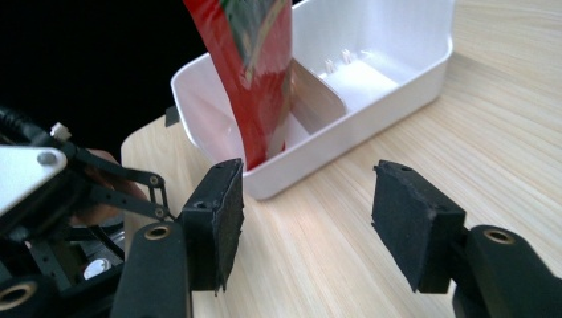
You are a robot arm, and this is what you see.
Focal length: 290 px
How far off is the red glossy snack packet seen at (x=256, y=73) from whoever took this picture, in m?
0.194 m
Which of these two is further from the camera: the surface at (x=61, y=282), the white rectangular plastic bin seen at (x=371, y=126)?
the white rectangular plastic bin seen at (x=371, y=126)
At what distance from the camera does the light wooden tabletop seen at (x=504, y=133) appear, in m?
0.233 m
